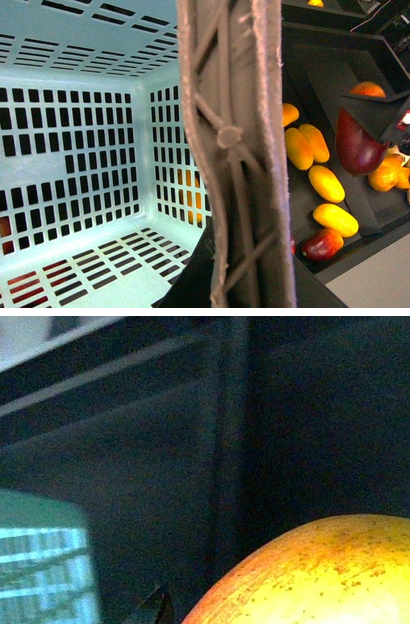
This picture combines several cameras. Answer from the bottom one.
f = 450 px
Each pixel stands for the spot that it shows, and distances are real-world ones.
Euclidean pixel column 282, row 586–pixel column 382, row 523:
0.02 m
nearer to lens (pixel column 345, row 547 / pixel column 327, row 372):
pixel column 345, row 547
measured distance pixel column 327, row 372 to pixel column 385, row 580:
0.52 m
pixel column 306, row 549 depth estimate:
0.07 m
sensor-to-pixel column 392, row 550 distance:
0.06 m
